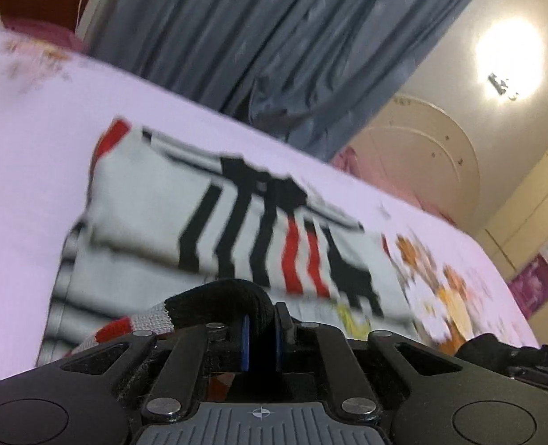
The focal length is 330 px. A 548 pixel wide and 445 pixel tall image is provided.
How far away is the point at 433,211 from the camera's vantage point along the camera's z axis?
2.198 meters

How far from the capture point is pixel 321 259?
418 millimetres

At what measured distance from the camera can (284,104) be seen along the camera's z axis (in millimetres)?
1527

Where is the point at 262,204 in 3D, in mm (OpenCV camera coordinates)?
(-15, -23, 416)

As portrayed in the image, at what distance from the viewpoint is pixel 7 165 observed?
0.794 feet

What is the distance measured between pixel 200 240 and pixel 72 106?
269 millimetres

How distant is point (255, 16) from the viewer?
1.302m

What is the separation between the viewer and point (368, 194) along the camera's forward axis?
29.12 inches

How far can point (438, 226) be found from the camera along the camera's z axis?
866mm

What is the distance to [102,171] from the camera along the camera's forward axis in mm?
305

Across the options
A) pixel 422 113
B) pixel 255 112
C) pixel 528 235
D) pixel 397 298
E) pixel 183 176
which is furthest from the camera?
pixel 528 235

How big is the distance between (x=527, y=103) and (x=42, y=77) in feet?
9.244

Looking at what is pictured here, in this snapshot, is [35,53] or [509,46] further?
[509,46]

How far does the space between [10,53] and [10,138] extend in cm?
24.5

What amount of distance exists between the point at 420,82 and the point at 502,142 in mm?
974

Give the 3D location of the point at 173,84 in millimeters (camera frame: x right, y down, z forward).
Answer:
(-481, -669, 1449)

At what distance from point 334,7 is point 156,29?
843 millimetres

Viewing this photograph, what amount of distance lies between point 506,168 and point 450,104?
0.934 m

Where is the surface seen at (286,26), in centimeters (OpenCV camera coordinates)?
(6.6, -91.2, 134.6)

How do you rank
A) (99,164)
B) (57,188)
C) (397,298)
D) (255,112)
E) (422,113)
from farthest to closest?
(422,113)
(255,112)
(397,298)
(99,164)
(57,188)

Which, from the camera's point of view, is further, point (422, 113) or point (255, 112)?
point (422, 113)

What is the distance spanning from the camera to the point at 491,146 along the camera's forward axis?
205.4 cm

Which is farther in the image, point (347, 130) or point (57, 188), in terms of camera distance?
point (347, 130)
